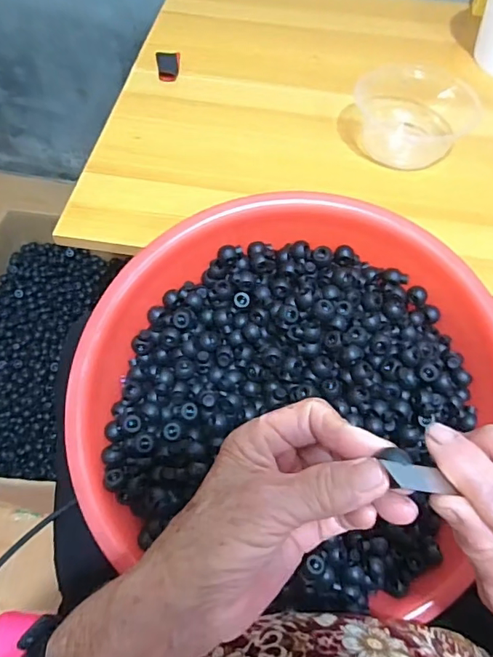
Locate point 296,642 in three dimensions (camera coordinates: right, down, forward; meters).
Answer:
(0.031, 0.194, 0.303)

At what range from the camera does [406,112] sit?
0.585 m

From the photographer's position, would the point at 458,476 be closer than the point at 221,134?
Yes

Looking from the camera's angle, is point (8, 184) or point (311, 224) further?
point (8, 184)

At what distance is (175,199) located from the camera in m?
0.528

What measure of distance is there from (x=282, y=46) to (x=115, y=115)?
0.279 m

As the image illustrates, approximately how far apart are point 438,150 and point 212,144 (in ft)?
0.864

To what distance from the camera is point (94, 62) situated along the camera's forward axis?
95.3 centimetres

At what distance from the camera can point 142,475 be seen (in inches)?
15.01

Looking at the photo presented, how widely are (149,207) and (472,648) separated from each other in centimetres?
47.0

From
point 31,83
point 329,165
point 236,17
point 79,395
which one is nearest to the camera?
point 79,395

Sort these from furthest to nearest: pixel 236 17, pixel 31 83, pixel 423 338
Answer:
pixel 31 83 → pixel 236 17 → pixel 423 338

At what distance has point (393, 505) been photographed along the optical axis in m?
0.227

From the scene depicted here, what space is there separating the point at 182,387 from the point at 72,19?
0.827 metres

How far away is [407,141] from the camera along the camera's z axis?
1.891 feet

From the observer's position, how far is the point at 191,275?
444 millimetres

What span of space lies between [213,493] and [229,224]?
0.262 meters

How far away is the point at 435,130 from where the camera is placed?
58.5 cm

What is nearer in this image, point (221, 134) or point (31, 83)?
point (221, 134)

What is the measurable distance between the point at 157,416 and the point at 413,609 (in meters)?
0.250

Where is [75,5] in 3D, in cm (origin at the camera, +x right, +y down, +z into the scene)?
(-30.6, -57.9, 88.3)

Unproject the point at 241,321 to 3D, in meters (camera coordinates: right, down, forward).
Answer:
(-0.005, -0.006, 0.433)

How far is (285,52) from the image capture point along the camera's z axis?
2.260 ft
